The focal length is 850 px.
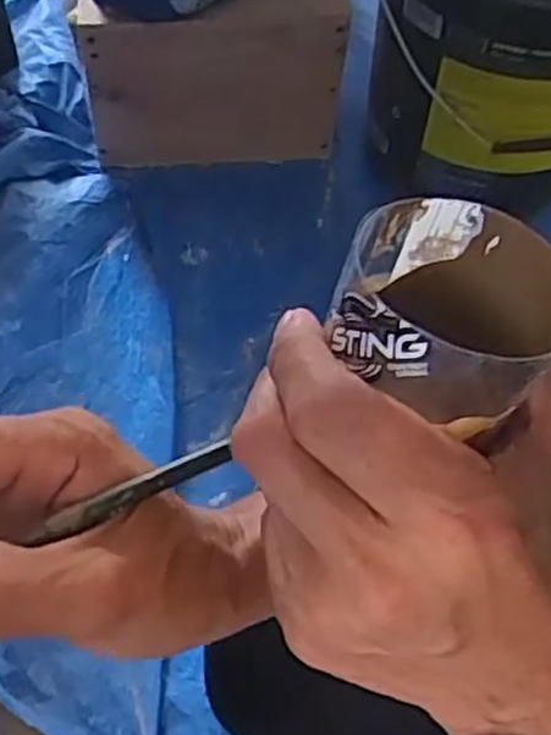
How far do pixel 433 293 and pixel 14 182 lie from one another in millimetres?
750

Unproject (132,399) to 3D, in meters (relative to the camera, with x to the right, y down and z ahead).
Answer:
(-0.142, 0.032, 0.823)

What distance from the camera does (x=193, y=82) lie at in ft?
2.907

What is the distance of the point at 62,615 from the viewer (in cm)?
24.0

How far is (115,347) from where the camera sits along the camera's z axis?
844 millimetres

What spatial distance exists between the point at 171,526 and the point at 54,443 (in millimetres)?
47

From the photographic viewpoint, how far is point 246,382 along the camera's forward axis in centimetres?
84.9

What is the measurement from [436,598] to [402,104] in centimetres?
75.1

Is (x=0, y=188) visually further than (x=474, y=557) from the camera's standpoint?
Yes

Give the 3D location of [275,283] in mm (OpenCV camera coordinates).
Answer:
(-2, -92, 928)

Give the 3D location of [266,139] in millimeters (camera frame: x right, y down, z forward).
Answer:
(-12, -262, 970)

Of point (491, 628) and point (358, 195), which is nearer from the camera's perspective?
point (491, 628)

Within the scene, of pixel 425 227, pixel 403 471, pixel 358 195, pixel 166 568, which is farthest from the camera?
pixel 358 195

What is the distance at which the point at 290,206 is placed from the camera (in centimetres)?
97.0

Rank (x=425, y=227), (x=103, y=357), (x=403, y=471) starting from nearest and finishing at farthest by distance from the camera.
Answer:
(x=403, y=471) → (x=425, y=227) → (x=103, y=357)

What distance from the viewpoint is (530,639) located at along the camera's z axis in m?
0.232

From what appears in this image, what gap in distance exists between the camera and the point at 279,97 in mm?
922

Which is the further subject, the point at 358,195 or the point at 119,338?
the point at 358,195

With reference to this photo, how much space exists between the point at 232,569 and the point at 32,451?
84mm

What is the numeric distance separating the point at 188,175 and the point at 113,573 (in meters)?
0.781

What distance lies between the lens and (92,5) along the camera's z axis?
0.833 m

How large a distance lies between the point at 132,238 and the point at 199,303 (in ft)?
0.358

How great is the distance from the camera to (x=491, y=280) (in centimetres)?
24.4
